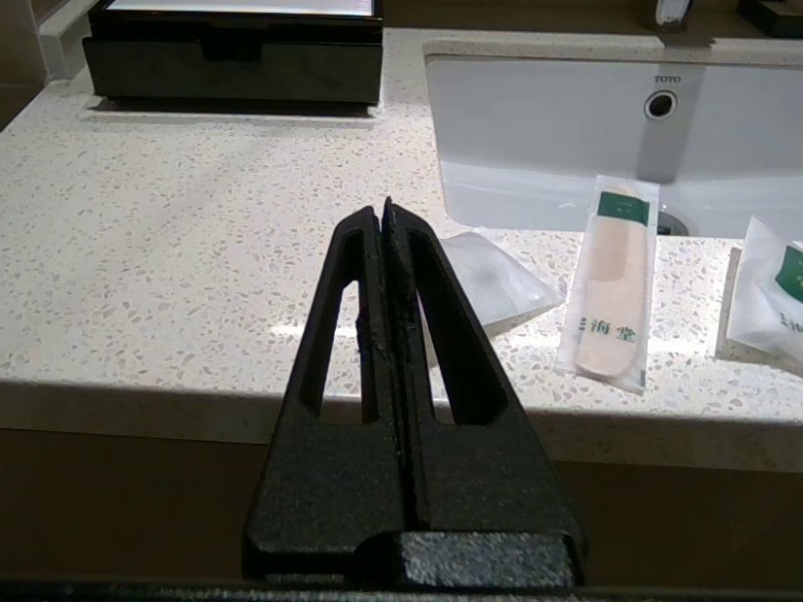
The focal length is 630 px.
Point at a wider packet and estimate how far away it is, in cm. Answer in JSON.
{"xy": [798, 310], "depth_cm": 29.2}
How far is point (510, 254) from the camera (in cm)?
33.0
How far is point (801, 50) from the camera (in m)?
0.582
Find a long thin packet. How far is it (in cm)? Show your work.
Pixel: (615, 291)
Opposite edges: (573, 280), (652, 287)
Size in pixels = √((652 - 573)² + (287 - 280)²) = 79 px
Physical size ≈ 3.9 cm
Depth = focal length × physical size / size in pixels = 630 × 3.9 / 79 = 31.1 cm
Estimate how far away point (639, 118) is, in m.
0.627
